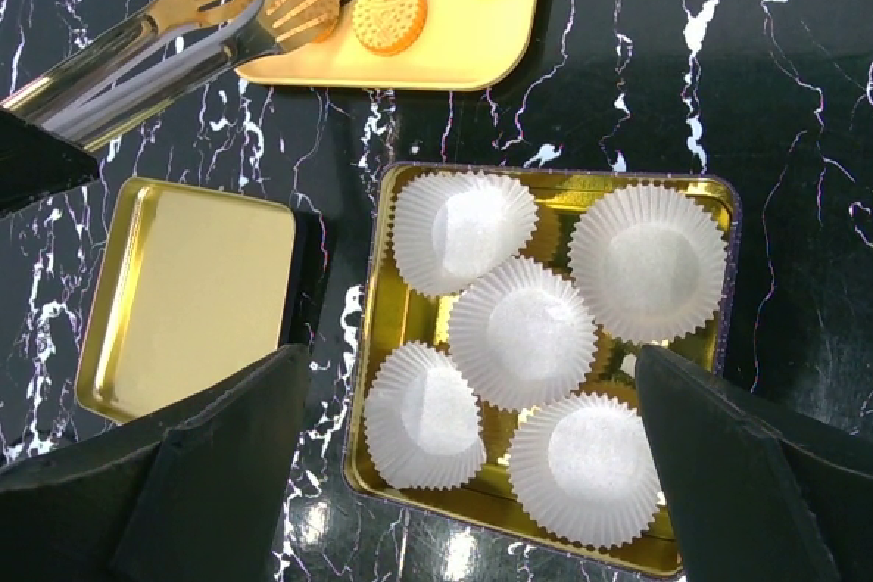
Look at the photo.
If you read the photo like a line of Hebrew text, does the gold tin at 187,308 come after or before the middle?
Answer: after
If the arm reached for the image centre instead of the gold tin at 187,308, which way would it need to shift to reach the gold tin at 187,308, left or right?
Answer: left
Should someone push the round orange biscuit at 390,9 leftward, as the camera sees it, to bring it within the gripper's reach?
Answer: no
